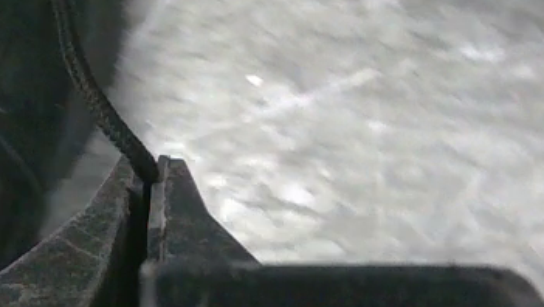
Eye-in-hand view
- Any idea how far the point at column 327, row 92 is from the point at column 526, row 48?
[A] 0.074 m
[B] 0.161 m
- A
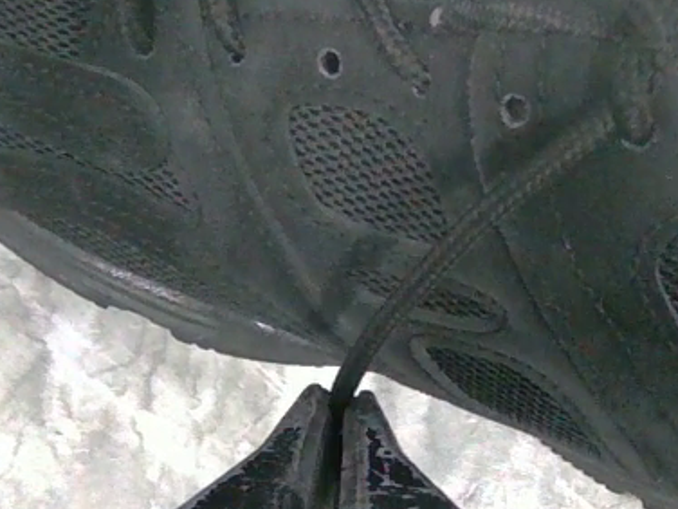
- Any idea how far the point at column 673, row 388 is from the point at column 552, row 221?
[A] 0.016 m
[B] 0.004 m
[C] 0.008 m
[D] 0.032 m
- D
